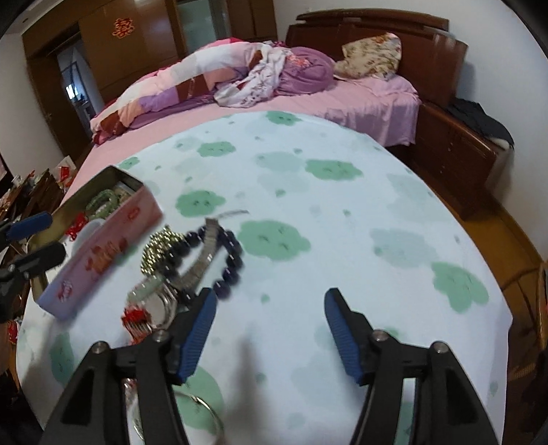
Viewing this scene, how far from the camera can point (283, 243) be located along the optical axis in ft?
0.657

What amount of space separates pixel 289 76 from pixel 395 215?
1.016 metres

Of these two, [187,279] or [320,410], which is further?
[187,279]

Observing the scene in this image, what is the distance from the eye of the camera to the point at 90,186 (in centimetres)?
26.0

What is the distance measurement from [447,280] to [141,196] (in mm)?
316

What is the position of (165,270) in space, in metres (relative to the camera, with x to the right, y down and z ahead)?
(-0.102, 0.044, 0.187)

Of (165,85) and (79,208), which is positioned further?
(165,85)

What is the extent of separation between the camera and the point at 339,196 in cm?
22.9

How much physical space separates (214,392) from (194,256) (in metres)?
0.127

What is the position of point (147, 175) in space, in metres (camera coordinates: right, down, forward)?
(-0.208, -0.081, 0.320)

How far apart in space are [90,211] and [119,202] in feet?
0.172

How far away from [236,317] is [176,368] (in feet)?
0.341

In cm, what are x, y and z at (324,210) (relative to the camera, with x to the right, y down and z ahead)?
(5.1, -1.2, 21.9)

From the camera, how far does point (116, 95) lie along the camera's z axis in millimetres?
2155

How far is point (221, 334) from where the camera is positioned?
0.150 metres

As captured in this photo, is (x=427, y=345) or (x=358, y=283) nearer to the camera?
(x=427, y=345)

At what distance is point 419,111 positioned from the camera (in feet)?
3.107

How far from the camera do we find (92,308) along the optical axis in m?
0.165

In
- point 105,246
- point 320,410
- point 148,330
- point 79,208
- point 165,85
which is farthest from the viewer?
point 165,85

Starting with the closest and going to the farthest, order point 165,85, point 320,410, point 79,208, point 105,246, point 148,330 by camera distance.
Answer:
point 320,410 → point 148,330 → point 105,246 → point 79,208 → point 165,85

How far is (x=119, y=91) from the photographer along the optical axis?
6.998ft

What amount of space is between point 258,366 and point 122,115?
133.5cm

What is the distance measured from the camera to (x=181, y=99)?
950 mm
